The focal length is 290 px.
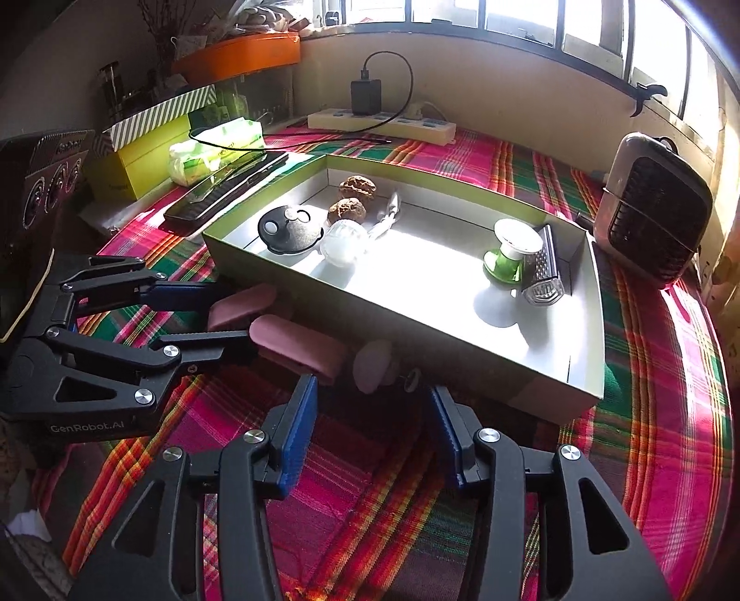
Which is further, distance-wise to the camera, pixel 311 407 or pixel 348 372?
pixel 348 372

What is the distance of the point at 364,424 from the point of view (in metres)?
0.124

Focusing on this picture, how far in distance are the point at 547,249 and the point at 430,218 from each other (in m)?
0.098

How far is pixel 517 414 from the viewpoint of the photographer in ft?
0.401

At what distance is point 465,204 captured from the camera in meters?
0.210

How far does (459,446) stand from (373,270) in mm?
131

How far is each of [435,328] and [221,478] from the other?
0.304 ft

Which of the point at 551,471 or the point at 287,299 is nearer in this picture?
the point at 551,471

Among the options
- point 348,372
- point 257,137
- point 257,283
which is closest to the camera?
point 348,372

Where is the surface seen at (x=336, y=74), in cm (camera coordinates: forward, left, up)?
(44.2, 6.6, 49.6)

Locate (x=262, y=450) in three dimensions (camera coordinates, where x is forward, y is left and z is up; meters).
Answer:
(0.072, 0.031, -0.041)

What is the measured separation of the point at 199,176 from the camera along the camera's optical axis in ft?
0.962

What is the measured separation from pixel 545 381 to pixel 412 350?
0.063m

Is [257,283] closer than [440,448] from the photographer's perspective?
No

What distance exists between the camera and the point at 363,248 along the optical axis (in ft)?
0.603

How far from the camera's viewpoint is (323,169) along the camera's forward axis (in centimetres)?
24.4

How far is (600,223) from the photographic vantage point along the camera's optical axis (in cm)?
19.5

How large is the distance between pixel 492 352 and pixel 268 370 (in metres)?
0.110

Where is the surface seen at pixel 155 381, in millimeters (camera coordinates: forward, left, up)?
(86, 83, -28)

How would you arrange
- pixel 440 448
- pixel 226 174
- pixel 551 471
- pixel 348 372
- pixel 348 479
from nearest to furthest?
pixel 551 471 → pixel 440 448 → pixel 348 479 → pixel 348 372 → pixel 226 174

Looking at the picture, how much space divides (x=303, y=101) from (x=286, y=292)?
597 mm

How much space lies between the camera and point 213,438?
11.6cm

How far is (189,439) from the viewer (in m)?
0.114
